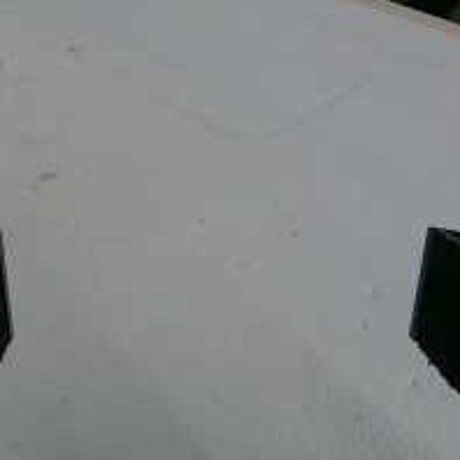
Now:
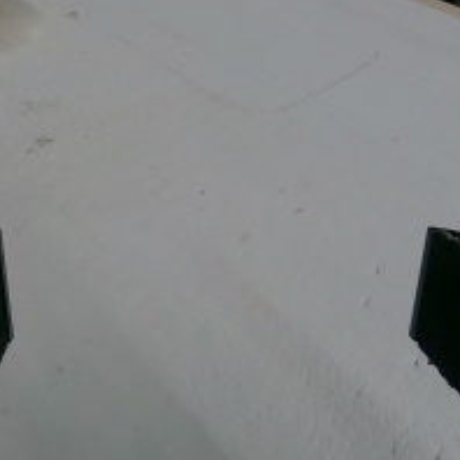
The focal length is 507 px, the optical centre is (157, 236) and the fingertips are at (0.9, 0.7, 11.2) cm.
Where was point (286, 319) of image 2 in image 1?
[285, 344]
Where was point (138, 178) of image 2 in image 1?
[138, 209]
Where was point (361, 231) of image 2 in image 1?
[357, 252]
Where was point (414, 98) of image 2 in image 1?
[409, 117]
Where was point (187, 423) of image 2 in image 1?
[189, 451]
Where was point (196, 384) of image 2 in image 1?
[197, 412]
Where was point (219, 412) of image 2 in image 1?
[220, 439]
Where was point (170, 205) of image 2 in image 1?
[170, 235]
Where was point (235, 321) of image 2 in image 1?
[235, 348]
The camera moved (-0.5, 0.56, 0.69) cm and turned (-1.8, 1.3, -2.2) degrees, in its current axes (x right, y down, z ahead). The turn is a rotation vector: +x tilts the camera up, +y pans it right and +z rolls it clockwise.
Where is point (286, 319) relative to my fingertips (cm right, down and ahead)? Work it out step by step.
Match in image 1: (285, 344)
Lens distortion: small
With the camera's turn undone = (285, 344) rotated by (1.8, -1.3, 2.2) degrees = (268, 331)
Parallax in x = 268 − 286 = -18 px
Pixels from centre = 268 − 157 = 111 px
Depth = (focal length × move right − pixels from centre × move ahead) ÷ parallax = (507 × (-0.5) − 111 × 0.69) ÷ (-18) = (-253.5 − 76.59) ÷ (-18) = -330.09 ÷ (-18) = 18.3 cm
Right of the camera = (x − centre x) × depth ÷ focal length = (286 − 157) × 18.3 ÷ 507 = 4.7 cm
Down from the camera = (y − centre y) × depth ÷ focal length = (319 − 236) × 18.3 ÷ 507 = 3.0 cm
Offset = (right, down, depth) − fingertips = (4.7, 3.0, 18.3) − (0.9, 0.7, 11.2) = (3.8, 2.3, 7.1) cm
Would closing now pinch that exact spot? no
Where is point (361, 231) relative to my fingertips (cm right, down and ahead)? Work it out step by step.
Match in image 1: (357, 252)
Lens distortion: small
With the camera's turn undone = (357, 252) rotated by (1.8, -1.3, 2.2) degrees = (343, 243)
Parallax in x = 343 − 361 = -18 px
Pixels from centre = 343 − 157 = 186 px
Depth = (focal length × move right − pixels from centre × move ahead) ÷ parallax = (507 × (-0.5) − 186 × 0.69) ÷ (-18) = (-253.5 − 128.34) ÷ (-18) = -381.84 ÷ (-18) = 21.2 cm
Right of the camera = (x − centre x) × depth ÷ focal length = (361 − 157) × 21.2 ÷ 507 = 8.5 cm
Down from the camera = (y − centre y) × depth ÷ focal length = (231 − 236) × 21.2 ÷ 507 = -0.2 cm
Offset = (right, down, depth) − fingertips = (8.5, -0.2, 21.2) − (0.9, 0.7, 11.2) = (7.6, -0.9, 10.0) cm
Would closing now pinch that exact spot? no
